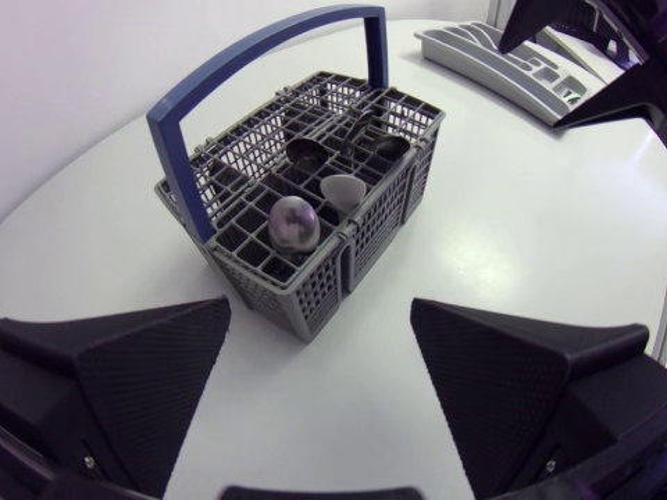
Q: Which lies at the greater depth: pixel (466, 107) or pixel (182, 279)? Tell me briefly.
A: My answer is pixel (466, 107).
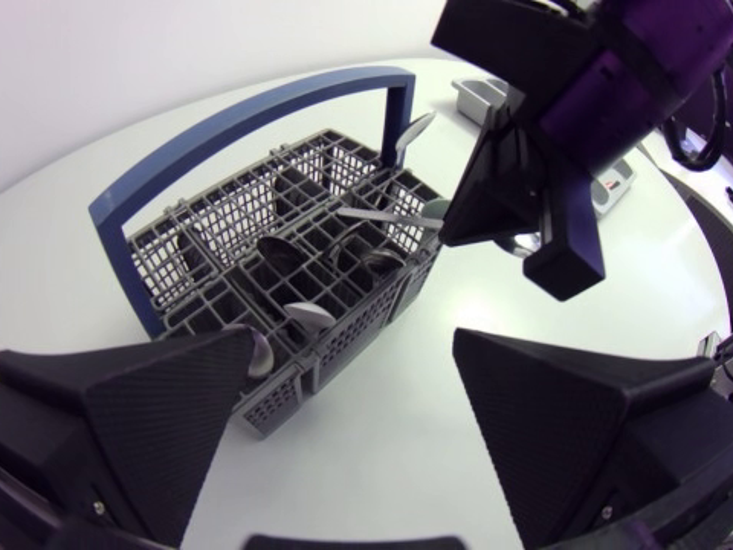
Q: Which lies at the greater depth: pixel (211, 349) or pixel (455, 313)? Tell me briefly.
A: My answer is pixel (455, 313).
